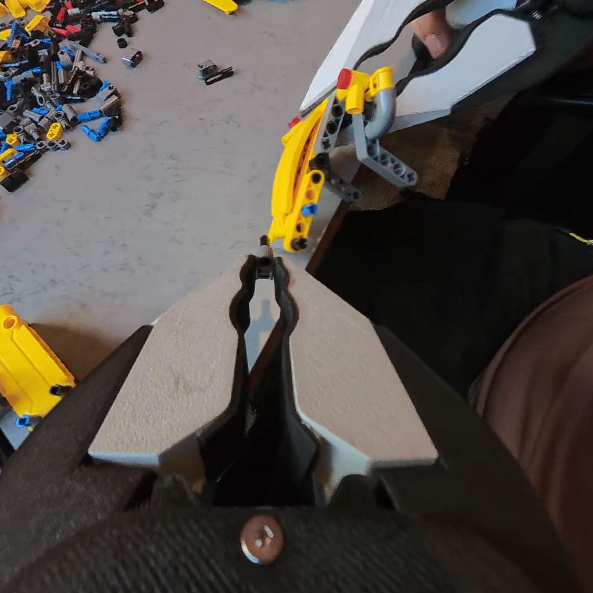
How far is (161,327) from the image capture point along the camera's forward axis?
0.091 metres

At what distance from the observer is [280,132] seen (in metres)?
0.244

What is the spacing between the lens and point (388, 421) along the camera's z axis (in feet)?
0.238

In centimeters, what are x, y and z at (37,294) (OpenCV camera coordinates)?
(-15.5, -0.1, 19.8)

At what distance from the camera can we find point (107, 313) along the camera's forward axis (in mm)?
194

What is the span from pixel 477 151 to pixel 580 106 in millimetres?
571

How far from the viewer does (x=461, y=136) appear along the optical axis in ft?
3.684

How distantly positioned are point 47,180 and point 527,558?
0.295 metres

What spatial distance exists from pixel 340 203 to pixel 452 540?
19.5 centimetres

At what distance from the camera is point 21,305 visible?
195 millimetres

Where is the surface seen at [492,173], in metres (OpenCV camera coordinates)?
(0.391, -0.248, 0.751)

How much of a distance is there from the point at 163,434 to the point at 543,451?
0.712 ft

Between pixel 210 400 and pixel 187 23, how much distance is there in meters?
0.342

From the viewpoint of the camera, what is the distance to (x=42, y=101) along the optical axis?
0.249 metres

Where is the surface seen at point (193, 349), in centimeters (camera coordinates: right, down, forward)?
(-2.6, 1.3, 8.5)

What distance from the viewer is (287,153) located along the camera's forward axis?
0.548 feet

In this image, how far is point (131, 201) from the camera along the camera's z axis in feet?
0.732
